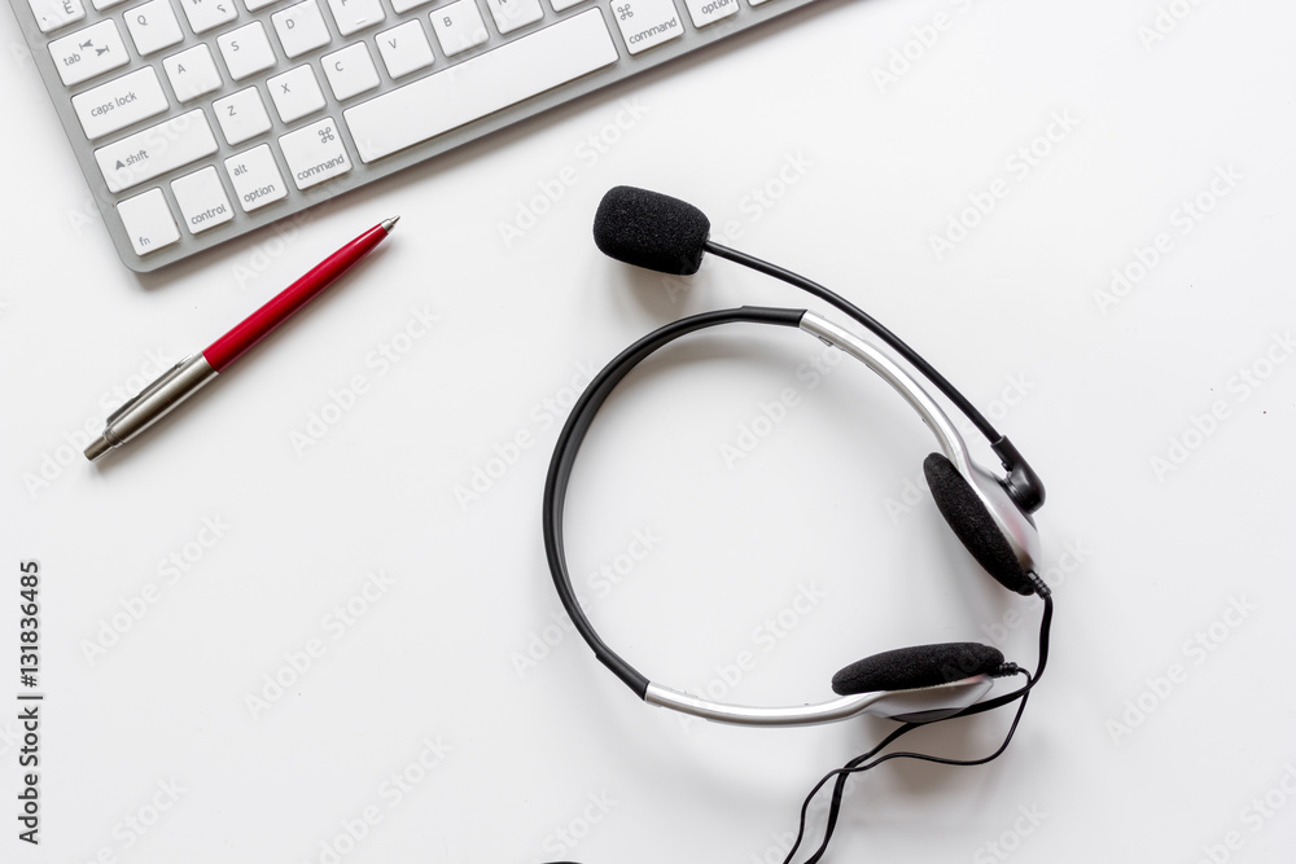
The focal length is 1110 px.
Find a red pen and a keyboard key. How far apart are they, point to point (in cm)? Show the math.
Red pen: at (228, 346), depth ≈ 38.0 cm
Keyboard key: at (480, 86), depth ≈ 36.7 cm
Offset in the image plane ≈ 12.3 cm
Depth offset = 38.0 - 36.7 = 1.3 cm
Total distance = √(offset in the image plane² + depth offset²) = √(12.3² + 1.3²) = 12.4 cm
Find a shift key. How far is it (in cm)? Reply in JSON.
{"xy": [156, 150], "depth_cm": 37.1}
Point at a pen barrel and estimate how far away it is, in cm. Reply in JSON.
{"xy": [289, 301], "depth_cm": 38.0}
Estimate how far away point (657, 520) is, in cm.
38.3
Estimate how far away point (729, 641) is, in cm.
38.1
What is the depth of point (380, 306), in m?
0.39
